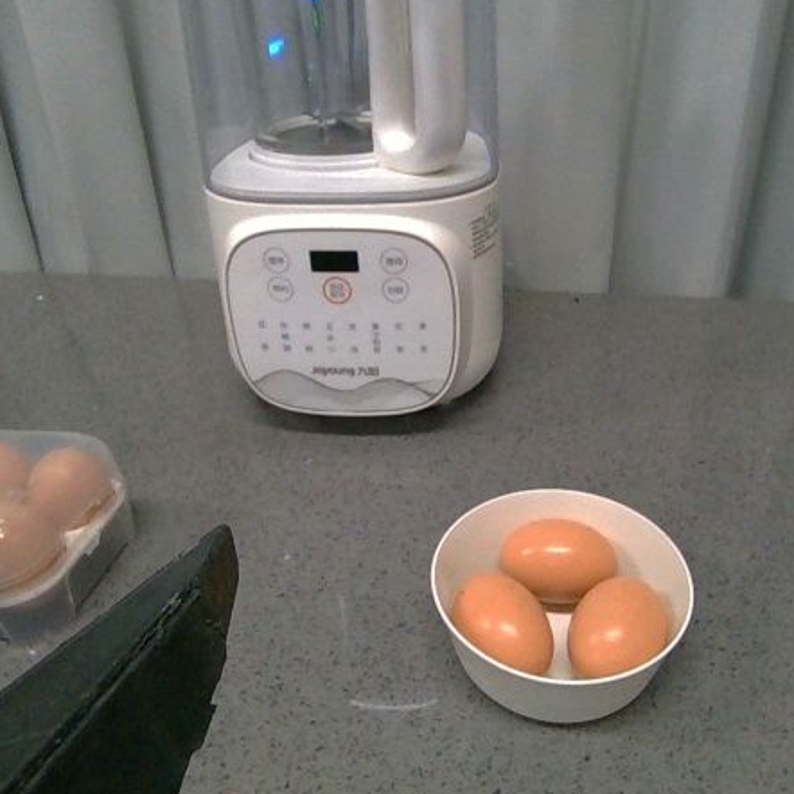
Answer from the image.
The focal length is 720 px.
the round cream bowl at pixel 563,665 from gripper fingertips ... 0.256 meters
